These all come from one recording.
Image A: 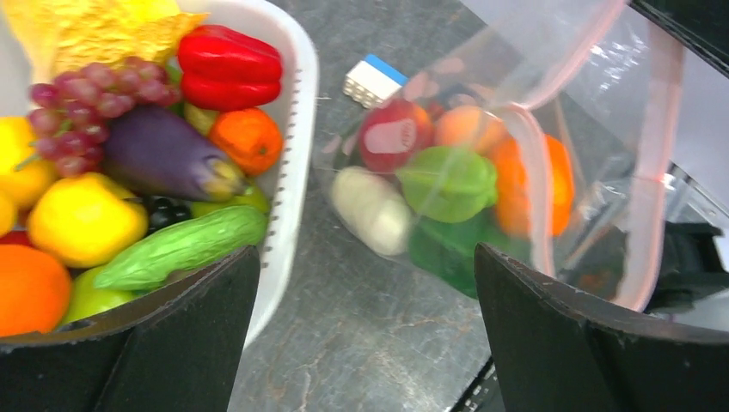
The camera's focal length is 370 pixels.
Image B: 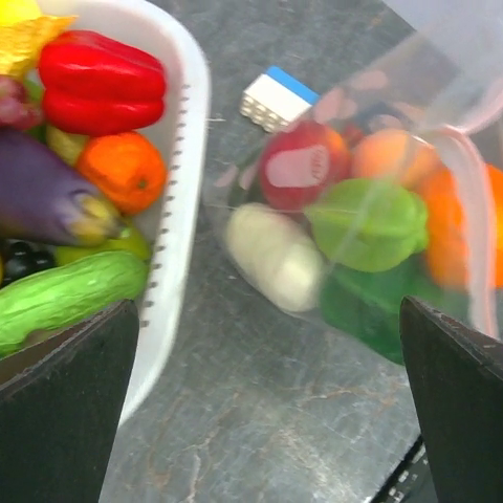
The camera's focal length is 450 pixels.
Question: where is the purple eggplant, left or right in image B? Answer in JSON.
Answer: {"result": "left"}

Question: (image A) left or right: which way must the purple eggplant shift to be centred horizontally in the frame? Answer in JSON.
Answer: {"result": "right"}

